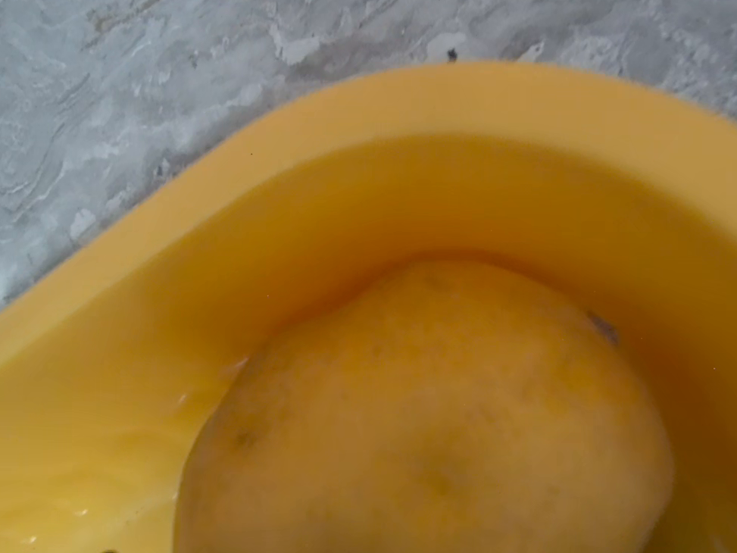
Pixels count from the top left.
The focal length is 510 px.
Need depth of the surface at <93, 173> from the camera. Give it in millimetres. 171
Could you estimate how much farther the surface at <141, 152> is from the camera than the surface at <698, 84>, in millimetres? 52
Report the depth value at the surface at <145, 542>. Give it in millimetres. 139
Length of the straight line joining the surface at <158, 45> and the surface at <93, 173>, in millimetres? 46
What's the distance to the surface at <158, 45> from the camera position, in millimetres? 170
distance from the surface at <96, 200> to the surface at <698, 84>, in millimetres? 173
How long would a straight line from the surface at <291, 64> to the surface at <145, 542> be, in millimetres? 134
